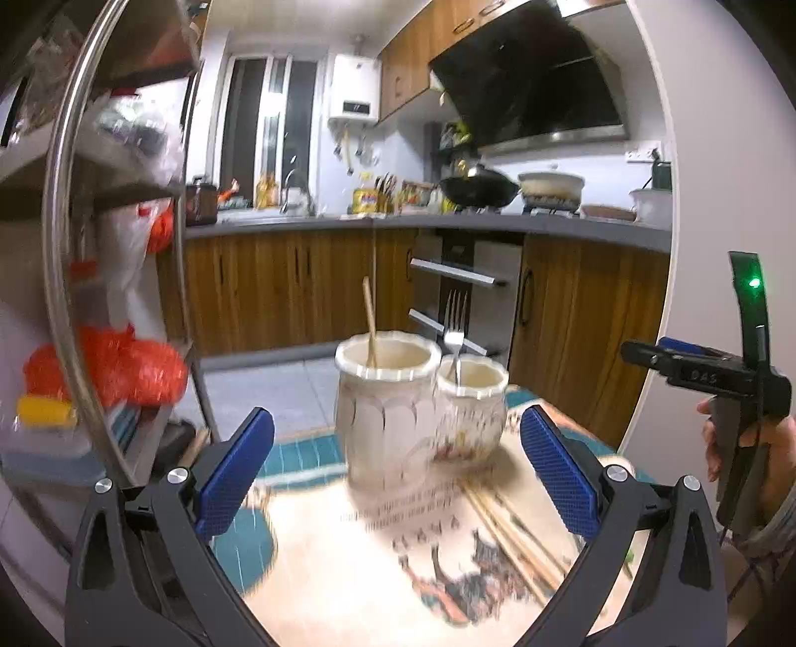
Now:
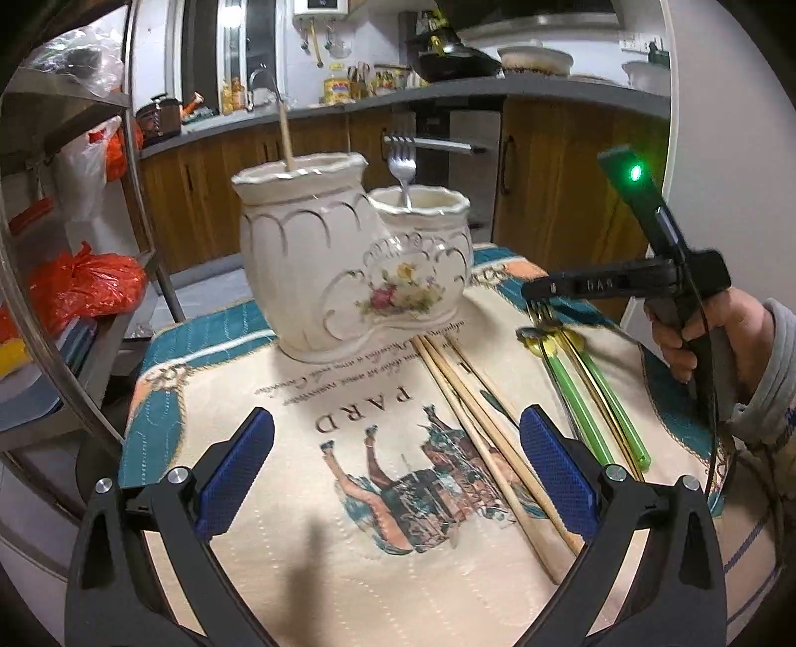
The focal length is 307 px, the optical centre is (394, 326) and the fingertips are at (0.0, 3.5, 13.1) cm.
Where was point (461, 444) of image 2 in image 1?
[498, 555]
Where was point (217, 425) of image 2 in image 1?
[308, 543]
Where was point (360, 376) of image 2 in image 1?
[422, 507]
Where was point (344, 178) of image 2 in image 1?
[427, 376]
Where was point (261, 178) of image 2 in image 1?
[367, 372]
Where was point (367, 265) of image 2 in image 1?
[437, 436]
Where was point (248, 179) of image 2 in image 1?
[354, 368]
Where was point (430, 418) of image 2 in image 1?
[475, 538]
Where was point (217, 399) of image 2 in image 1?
[303, 522]
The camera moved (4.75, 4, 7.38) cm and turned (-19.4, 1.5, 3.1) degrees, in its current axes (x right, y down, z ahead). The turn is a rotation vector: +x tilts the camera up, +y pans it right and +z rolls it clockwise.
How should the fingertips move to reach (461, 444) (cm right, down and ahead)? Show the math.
Match in image 1: (498, 555)
Lens distortion: too large to triangulate
Estimated depth: about 16.2 cm
Right of the camera: about 3.8 cm
Down from the camera: about 6.7 cm
Offset = (right, down, depth) - fingertips = (3.8, 6.7, 16.2) - (0.0, 3.5, 13.1) = (3.8, 3.2, 3.1) cm
Is that point where the fingertips would close? no
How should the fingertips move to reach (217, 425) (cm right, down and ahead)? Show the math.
Match in image 1: (308, 543)
Lens distortion: too large to triangulate
Estimated depth: about 16.8 cm
Right of the camera: about -11.5 cm
Down from the camera: about 6.4 cm
Offset = (right, down, depth) - fingertips = (-11.5, 6.4, 16.8) - (0.0, 3.5, 13.1) = (-11.5, 2.9, 3.7) cm
Is that point where the fingertips would close? no
